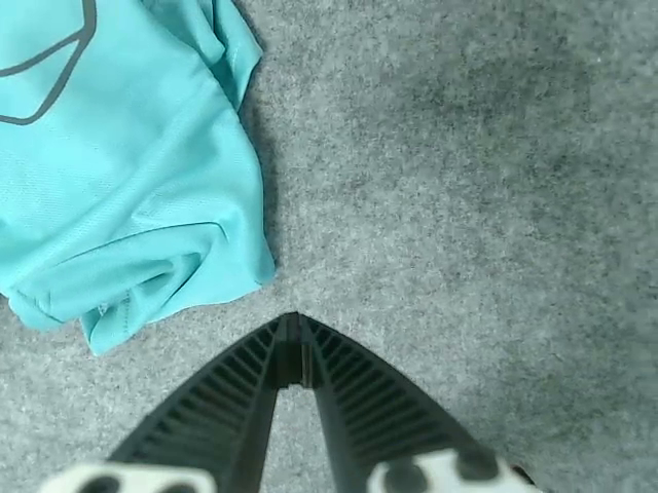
<question>Given 300 millimetres, is the point at (108, 133) nearer the camera than that?
A. No
B. Yes</question>
<answer>B</answer>
<question>The point at (374, 282) — depth?
A. 394 millimetres
B. 228 millimetres</question>
<answer>B</answer>
<question>how far is it the point at (374, 282) to the point at (645, 224)
A. 127 millimetres
B. 641 millimetres
C. 374 millimetres
D. 218 millimetres</question>
<answer>A</answer>
<question>Quick one: depth of the point at (491, 372)?
A. 471 millimetres
B. 234 millimetres</question>
<answer>B</answer>
<question>Can you tell if the point at (645, 224) is closer to the camera than the point at (128, 71)?
A. No
B. Yes</question>
<answer>A</answer>
<question>At what distance from the camera does the point at (260, 163) appear?
A. 220 millimetres
B. 141 millimetres</question>
<answer>A</answer>
<question>Given 460 millimetres, is the point at (412, 82) nearer the camera than that?
A. No
B. Yes</question>
<answer>B</answer>
